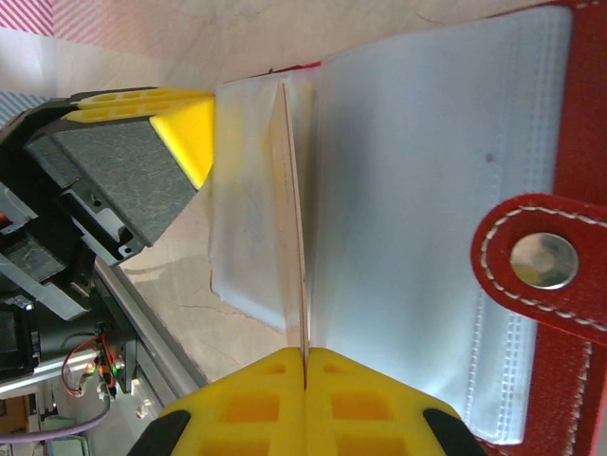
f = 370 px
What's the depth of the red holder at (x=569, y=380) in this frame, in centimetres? About 7.1cm.
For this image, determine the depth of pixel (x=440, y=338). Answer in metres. About 0.088m.
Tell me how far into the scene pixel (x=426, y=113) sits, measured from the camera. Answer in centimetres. About 8.4cm.
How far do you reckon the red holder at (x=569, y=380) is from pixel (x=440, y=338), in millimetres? About 25mm.
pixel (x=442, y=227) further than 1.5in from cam Yes.
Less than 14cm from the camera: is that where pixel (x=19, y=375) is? No.
